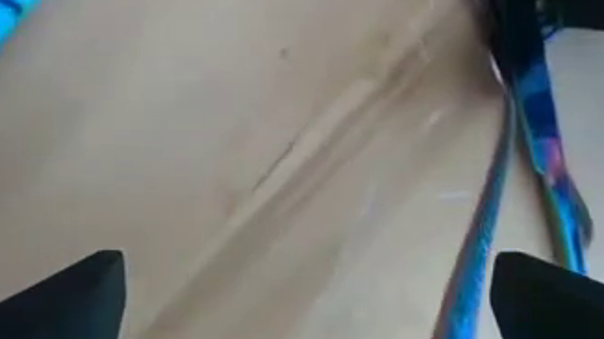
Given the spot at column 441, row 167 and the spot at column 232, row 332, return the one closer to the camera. It looks like the spot at column 232, row 332 is nearer.
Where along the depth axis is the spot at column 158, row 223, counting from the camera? The spot at column 158, row 223 sits about 15.8 cm away.
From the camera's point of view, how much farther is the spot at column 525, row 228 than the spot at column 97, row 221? It's 10.0 cm deeper.
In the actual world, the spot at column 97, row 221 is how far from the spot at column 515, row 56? Close to 17.0 cm.
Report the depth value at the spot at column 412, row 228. The depth is 21.2 cm.
